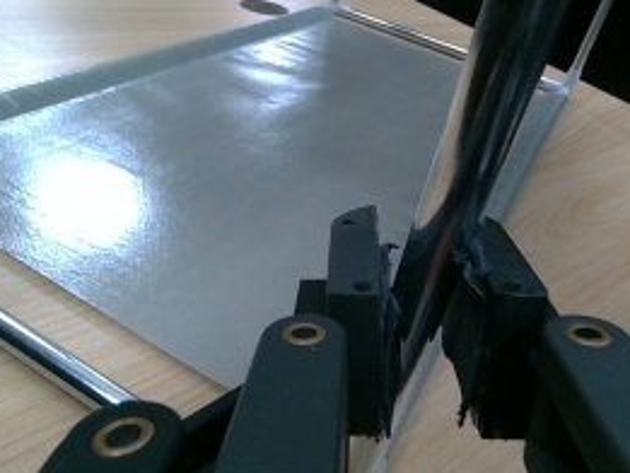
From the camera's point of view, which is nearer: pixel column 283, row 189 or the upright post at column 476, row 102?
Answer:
the upright post at column 476, row 102
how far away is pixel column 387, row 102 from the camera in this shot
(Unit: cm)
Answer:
approximately 40.0 centimetres
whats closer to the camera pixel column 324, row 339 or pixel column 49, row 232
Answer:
pixel column 324, row 339
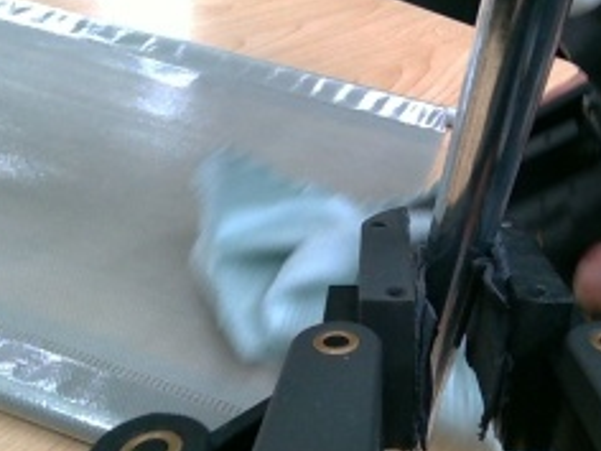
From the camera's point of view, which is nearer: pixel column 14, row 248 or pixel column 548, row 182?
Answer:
pixel column 548, row 182
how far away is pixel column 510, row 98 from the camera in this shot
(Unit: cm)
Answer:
approximately 7.5 centimetres
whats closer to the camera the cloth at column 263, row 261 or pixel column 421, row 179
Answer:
the cloth at column 263, row 261
